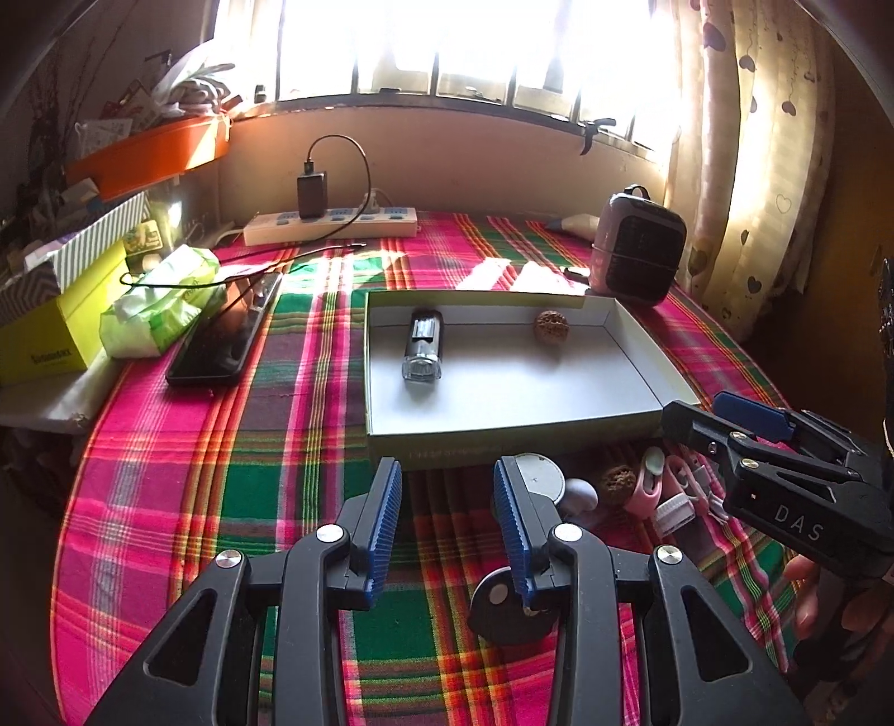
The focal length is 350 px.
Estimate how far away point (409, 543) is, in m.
0.164
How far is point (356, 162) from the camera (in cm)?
50.4
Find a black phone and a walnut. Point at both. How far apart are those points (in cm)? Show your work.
Black phone: at (215, 349), depth ≈ 23.8 cm
Walnut: at (551, 326), depth ≈ 28.0 cm
Difference in the image plane ≈ 28.0 cm
Depth difference = 28.0 - 23.8 = 4.2 cm
Distance = √(difference in the image plane² + depth difference²) = √(28.0² + 4.2²) = 28.3 cm
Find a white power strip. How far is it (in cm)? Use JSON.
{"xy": [280, 228], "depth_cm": 40.9}
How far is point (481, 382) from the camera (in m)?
0.252
